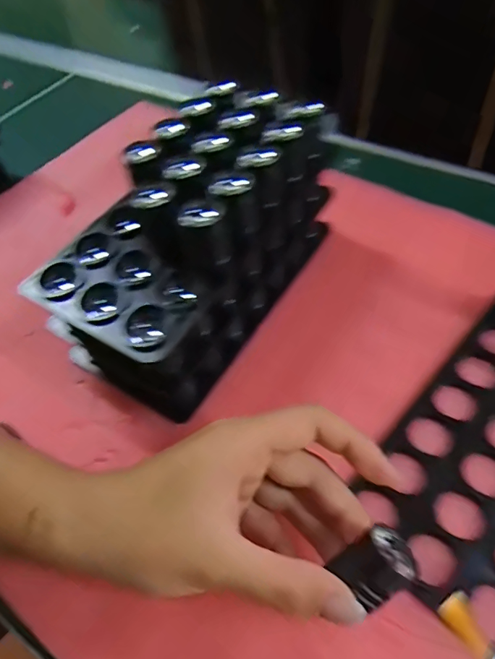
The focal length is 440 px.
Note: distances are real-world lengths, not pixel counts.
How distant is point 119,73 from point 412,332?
103.1 cm

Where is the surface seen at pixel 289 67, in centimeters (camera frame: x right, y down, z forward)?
(4.1, -25.9, 43.6)

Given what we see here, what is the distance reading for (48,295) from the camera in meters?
0.24

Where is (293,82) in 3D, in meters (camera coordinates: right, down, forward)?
(0.046, -0.249, 0.443)

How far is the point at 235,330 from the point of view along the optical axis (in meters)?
0.28

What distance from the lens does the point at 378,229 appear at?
13.01 inches

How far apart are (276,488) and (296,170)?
178mm

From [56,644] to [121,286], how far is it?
177 mm

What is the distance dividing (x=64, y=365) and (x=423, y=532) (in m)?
0.23

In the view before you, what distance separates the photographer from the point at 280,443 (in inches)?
7.37

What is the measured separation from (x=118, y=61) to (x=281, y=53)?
73.8cm

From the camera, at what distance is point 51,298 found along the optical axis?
237 millimetres

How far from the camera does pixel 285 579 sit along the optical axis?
0.16 meters

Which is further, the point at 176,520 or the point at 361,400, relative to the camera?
the point at 361,400

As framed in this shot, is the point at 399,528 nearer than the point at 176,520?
No

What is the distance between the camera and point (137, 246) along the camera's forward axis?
25.5 cm

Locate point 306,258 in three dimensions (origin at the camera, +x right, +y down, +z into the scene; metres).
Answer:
(0.044, -0.053, 0.331)

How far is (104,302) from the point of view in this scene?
23.1 cm

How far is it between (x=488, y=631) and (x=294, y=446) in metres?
0.12

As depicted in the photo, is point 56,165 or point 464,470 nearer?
point 464,470

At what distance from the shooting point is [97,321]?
225 mm

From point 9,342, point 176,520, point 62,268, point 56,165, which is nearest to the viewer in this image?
point 176,520

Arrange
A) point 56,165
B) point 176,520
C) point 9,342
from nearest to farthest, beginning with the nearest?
1. point 176,520
2. point 9,342
3. point 56,165
